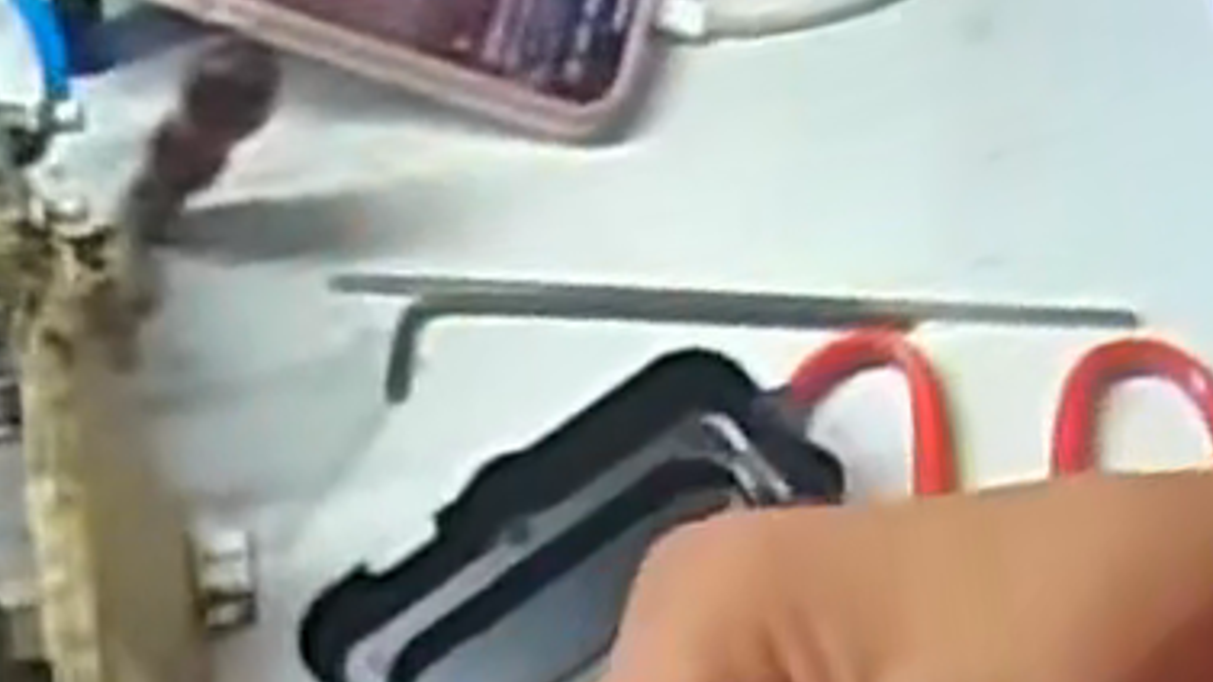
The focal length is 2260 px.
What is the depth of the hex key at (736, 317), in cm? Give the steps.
Endpoints: (392, 332), (1136, 332)
True size ≈ 16.4 cm
Apparent size = 1136 - 392 = 744 px
Distance = focal length × true size / apparent size = 2260 × 16.4 / 744 = 49.8 cm
